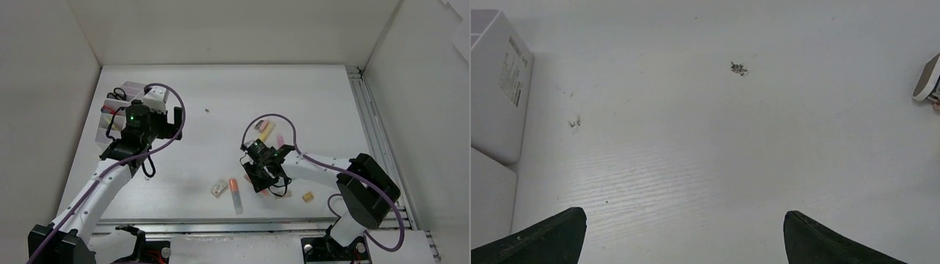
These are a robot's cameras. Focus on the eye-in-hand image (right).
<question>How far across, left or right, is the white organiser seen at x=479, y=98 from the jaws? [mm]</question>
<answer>left by 184 mm</answer>
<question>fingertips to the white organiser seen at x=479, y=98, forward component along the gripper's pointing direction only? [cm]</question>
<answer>15.3 cm</answer>
